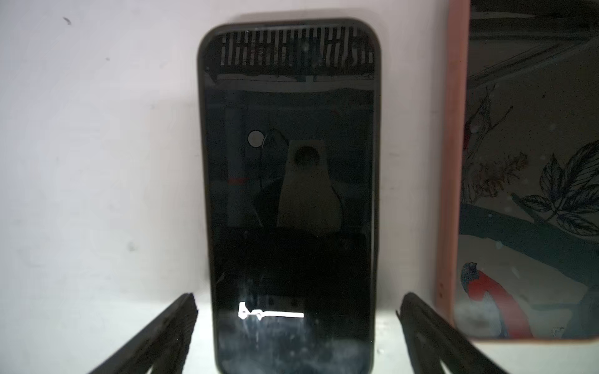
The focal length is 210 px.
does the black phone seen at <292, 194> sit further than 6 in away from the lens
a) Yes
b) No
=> b) No
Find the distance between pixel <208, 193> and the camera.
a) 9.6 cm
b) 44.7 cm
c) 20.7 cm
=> a) 9.6 cm
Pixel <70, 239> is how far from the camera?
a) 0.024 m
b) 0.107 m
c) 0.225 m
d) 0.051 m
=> b) 0.107 m
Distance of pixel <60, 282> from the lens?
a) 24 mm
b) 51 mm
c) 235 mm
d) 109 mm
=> d) 109 mm
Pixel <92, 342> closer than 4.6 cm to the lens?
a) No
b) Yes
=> a) No
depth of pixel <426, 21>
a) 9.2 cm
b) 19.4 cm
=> a) 9.2 cm
